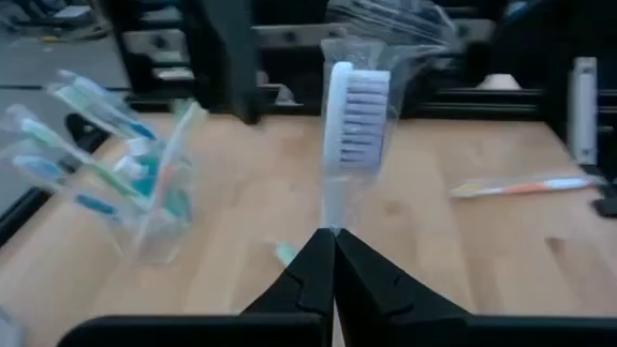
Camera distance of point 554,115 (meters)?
0.553
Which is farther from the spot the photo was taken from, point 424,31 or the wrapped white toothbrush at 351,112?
point 424,31
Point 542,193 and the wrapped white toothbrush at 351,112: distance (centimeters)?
43.8
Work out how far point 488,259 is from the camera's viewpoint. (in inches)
14.4
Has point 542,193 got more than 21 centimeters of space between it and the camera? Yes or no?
yes
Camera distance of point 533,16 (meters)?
0.476
